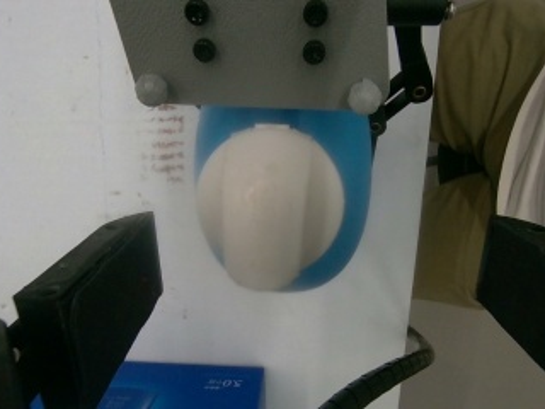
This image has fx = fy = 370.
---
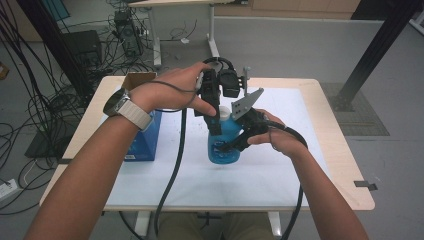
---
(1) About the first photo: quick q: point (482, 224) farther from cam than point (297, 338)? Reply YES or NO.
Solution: YES
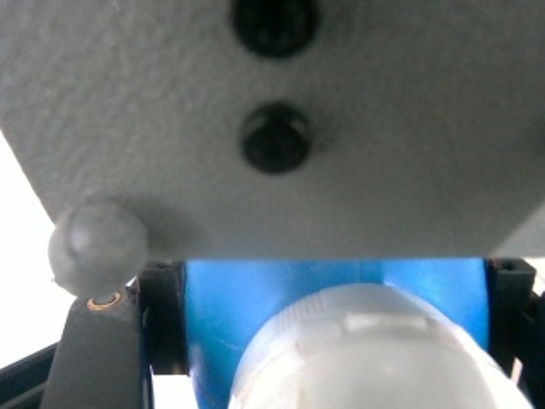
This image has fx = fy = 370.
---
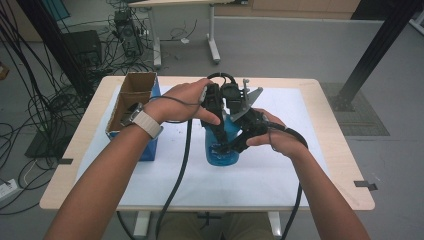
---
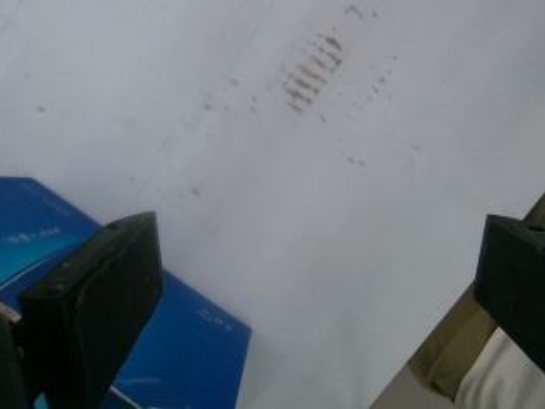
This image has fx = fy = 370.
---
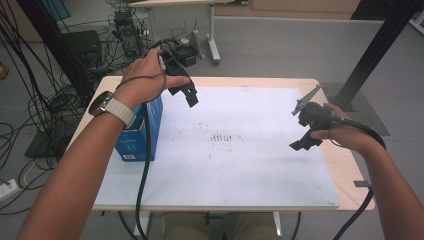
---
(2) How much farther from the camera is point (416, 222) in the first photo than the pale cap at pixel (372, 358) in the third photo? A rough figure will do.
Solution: 29 centimetres
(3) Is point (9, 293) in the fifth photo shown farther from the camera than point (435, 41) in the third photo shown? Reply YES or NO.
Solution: YES
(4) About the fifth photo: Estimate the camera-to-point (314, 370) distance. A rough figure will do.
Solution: 35 centimetres
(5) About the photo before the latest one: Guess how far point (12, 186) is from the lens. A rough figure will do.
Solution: 30 centimetres
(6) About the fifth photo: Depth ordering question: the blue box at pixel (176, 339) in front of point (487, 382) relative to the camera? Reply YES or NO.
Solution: YES
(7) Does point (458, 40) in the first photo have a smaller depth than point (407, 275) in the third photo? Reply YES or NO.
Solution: NO
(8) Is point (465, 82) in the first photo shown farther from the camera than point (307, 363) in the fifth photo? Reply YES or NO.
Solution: YES
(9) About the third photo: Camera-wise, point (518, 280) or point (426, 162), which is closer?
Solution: Point (426, 162)
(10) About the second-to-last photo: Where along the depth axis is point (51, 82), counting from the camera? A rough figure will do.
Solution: 33 centimetres
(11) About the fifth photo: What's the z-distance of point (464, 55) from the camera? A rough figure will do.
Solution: 33 centimetres
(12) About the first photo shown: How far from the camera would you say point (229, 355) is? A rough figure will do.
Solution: 38 centimetres
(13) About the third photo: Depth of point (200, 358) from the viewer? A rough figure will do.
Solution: 7 centimetres
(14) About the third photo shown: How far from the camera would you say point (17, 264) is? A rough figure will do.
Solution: 31 centimetres
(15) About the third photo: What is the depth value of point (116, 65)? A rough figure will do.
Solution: 4 centimetres
